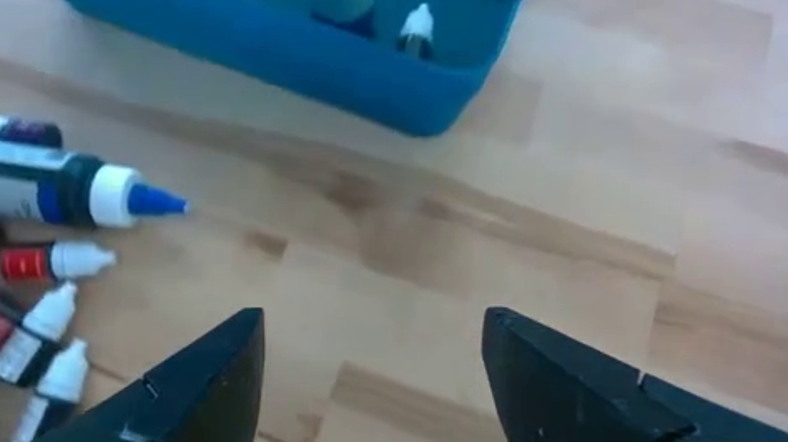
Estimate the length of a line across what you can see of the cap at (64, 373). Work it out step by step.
Real span ≈ 2.6 cm
Endpoints: (56, 398), (76, 338)
Apparent span = √((76 − 56)² + (398 − 338)²) = 63 px
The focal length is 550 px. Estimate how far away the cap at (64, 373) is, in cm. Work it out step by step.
Distance from the camera = focal length × real span ÷ apparent span = 550 × 2.6 ÷ 63 = 22.7 cm
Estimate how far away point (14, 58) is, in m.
0.30
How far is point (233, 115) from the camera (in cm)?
28.5
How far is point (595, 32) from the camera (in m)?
0.30
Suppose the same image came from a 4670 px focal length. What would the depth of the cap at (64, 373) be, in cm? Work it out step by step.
Distance from the camera = focal length × real span ÷ apparent span = 4670 × 2.6 ÷ 63 = 192.7 cm
